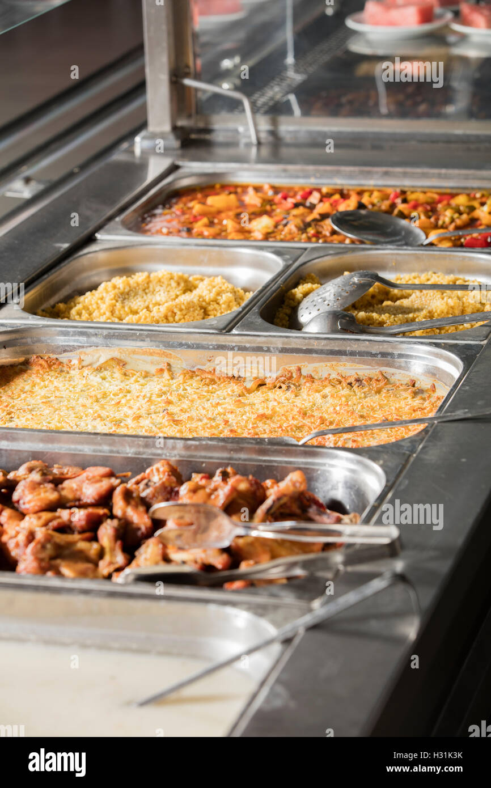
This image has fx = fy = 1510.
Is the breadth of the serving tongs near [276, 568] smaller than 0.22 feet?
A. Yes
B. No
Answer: A
